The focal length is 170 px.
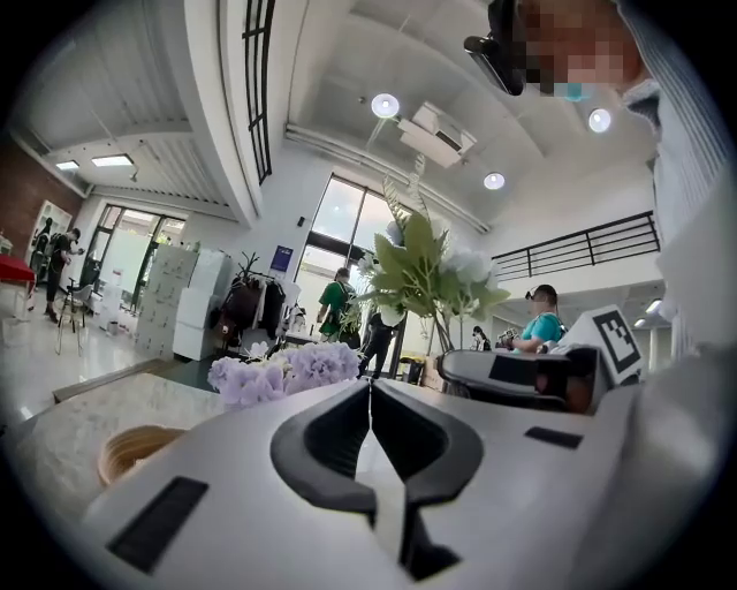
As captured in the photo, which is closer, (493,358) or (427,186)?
(493,358)

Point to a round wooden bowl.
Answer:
[138, 449]

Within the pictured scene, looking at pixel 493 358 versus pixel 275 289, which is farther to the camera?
pixel 275 289

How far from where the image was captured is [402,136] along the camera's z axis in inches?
121.12

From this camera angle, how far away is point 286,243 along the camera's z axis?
300.9cm

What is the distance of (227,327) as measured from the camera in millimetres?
1876

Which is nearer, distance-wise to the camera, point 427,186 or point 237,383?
point 237,383

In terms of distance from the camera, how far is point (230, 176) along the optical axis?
1.569 meters

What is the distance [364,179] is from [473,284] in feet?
15.173

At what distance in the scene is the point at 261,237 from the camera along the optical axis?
9.284ft

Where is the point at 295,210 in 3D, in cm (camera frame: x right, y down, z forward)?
(-143.2, -167.6, 313.5)

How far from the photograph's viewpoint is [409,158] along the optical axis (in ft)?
12.863

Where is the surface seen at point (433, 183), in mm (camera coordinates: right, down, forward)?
(1818, -3035, 4145)

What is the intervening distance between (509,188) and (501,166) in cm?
83.8

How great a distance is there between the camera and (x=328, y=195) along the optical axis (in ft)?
12.094

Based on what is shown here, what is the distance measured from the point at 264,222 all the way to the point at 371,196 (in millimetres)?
2679

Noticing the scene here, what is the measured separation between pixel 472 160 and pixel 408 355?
17.619 feet

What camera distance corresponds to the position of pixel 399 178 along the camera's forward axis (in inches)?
150.30
